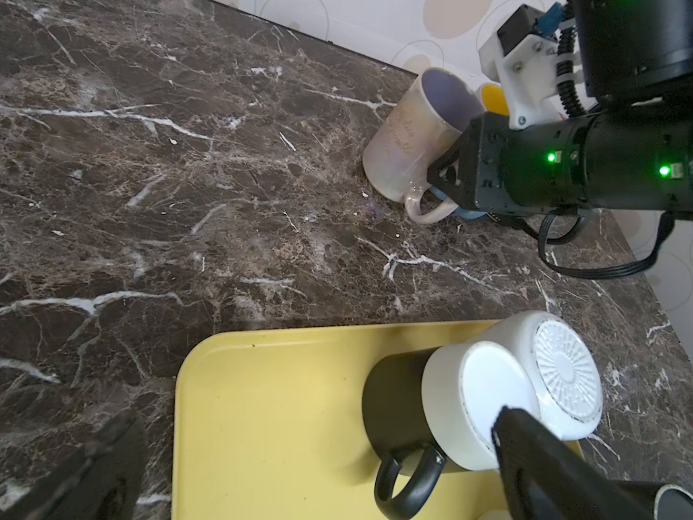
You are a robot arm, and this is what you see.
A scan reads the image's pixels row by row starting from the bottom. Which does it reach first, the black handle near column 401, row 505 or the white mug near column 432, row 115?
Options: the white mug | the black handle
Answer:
the black handle
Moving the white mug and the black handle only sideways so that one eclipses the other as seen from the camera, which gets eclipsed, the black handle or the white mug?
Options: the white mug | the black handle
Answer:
the white mug
